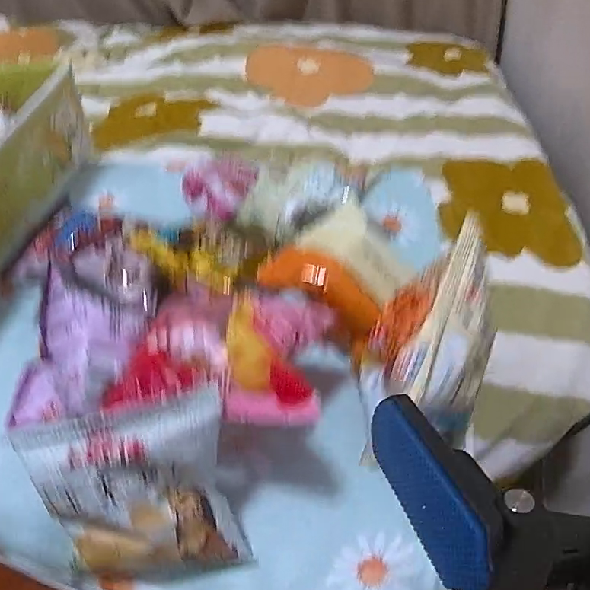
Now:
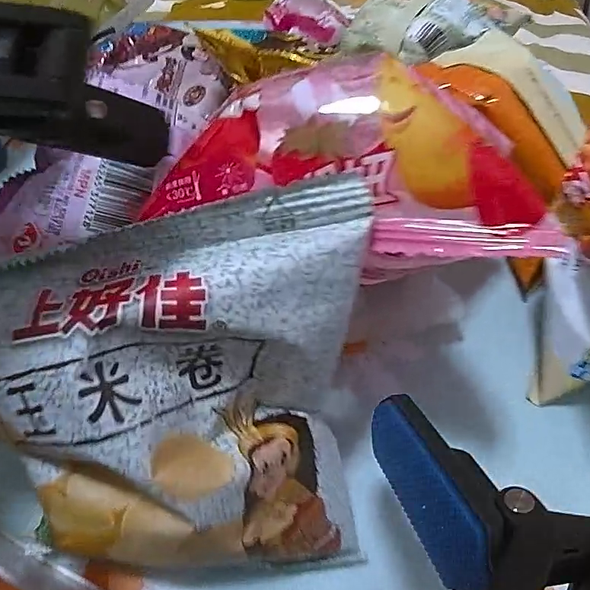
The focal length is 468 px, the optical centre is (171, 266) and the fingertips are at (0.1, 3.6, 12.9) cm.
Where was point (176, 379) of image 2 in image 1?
[138, 480]
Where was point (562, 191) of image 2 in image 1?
[368, 342]
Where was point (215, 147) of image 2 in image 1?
[146, 359]
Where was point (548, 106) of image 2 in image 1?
[376, 268]
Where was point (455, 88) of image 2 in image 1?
[301, 274]
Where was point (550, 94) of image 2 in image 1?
[382, 253]
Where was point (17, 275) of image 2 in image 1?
[54, 439]
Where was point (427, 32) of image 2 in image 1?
[296, 211]
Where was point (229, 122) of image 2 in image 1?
[151, 344]
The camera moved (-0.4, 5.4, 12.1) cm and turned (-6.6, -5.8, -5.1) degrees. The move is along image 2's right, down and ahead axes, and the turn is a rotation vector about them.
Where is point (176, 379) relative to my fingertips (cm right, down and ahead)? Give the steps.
In image 1: (138, 480)
Lens distortion: too large to triangulate
Depth by eye ≈ 10.2 cm
Right of the camera = (x - centre x) · depth / focal length = (176 - 171) · 10.2 / 468 = 0.1 cm
Down from the camera = (y - centre y) · depth / focal length = (379 - 266) · 10.2 / 468 = 2.5 cm
Offset = (right, down, depth) - fingertips = (0.1, 2.5, 10.2) - (0.1, 3.6, 12.9) = (0.0, -1.1, -2.7) cm
Is that point where the fingertips would close? no
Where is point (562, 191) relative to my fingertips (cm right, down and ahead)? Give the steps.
In image 1: (368, 342)
Lens distortion: too large to triangulate
Depth by eye ≈ 12.0 cm
Right of the camera ≈ 13.8 cm
Down from the camera ≈ -2.6 cm
Offset = (right, down, depth) - fingertips = (13.8, -2.6, 12.0) - (0.1, 3.6, 12.9) = (13.7, -6.2, -0.9) cm
Is that point where the fingertips would close? no
